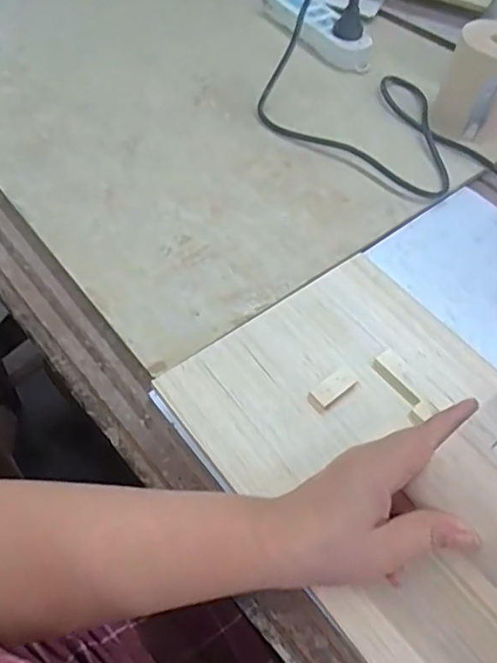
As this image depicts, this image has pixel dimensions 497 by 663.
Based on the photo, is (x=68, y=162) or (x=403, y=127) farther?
(x=403, y=127)

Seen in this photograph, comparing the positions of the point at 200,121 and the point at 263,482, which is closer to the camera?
the point at 263,482

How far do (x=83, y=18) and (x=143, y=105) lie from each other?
23.6 centimetres

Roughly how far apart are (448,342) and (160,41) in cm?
51.9

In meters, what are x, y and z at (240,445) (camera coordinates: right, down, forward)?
(-0.005, 0.075, 0.386)

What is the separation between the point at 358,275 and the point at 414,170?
0.19 m

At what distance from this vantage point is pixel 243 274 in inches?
19.42

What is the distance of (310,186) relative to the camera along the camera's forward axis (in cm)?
56.5

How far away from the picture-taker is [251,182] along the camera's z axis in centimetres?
56.2

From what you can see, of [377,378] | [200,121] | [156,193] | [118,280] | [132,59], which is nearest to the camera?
[377,378]

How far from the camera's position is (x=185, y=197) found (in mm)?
542

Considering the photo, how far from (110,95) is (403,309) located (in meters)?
0.40

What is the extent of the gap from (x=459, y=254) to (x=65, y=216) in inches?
14.50

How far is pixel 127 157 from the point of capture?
573 mm

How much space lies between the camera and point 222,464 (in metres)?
0.38

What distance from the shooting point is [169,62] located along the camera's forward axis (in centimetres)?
66.9

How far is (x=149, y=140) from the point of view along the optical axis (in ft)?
1.94

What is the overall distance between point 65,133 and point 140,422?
324 millimetres

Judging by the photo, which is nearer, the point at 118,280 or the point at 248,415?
the point at 248,415

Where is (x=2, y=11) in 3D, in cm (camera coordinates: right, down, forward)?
(-31.4, -40.9, 71.2)

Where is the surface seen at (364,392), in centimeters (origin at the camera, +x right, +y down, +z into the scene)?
(8.3, 4.3, 41.4)

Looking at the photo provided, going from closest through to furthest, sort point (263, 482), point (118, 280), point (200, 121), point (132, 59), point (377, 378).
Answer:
1. point (263, 482)
2. point (377, 378)
3. point (118, 280)
4. point (200, 121)
5. point (132, 59)

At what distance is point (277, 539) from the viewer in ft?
0.98
